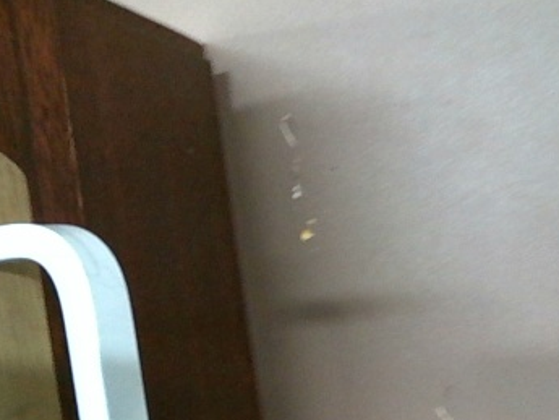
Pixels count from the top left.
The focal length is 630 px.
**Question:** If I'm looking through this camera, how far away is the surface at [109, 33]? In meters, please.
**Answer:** 0.234 meters

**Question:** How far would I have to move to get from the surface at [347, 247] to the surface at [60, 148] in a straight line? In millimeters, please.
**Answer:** 125 millimeters

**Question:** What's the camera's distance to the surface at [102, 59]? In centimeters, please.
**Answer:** 22.8 centimeters

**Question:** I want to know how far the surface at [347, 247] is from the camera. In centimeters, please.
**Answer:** 26.5 centimeters

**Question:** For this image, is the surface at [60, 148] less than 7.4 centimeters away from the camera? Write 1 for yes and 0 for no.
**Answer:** 0

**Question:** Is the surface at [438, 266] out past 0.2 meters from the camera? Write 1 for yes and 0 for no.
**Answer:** 1

